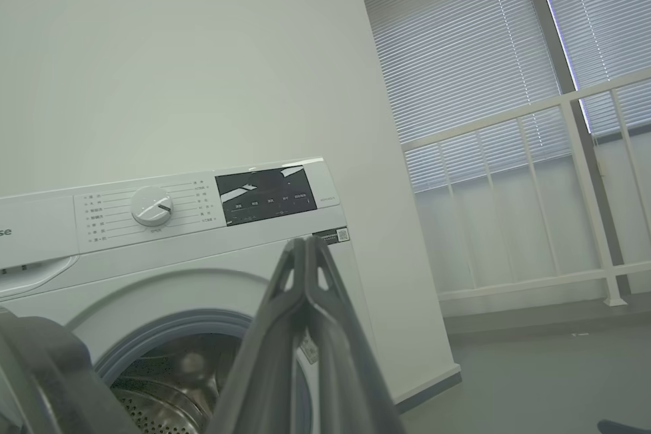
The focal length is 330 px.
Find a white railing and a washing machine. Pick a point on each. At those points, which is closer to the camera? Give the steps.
White railing: pixel (608, 271), depth ≈ 161.8 cm
Washing machine: pixel (134, 259), depth ≈ 45.1 cm
Compare the depths: 45.1 < 161.8
Closer to the camera: washing machine
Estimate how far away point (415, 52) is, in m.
1.850
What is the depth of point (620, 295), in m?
1.603
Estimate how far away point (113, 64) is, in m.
0.954
